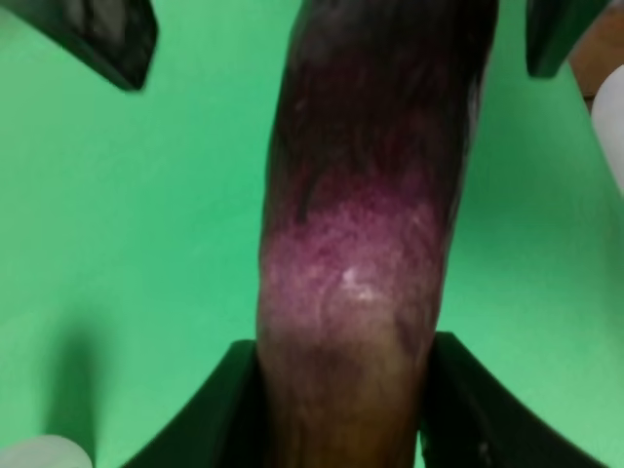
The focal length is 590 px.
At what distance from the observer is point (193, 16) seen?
15.39 inches

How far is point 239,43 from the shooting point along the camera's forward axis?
1.230ft

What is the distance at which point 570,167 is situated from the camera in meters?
0.326

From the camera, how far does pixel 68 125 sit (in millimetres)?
405

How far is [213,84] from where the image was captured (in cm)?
37.8

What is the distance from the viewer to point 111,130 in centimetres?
39.6

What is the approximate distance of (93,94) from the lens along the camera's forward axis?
1.327 feet

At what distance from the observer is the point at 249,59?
1.220 feet
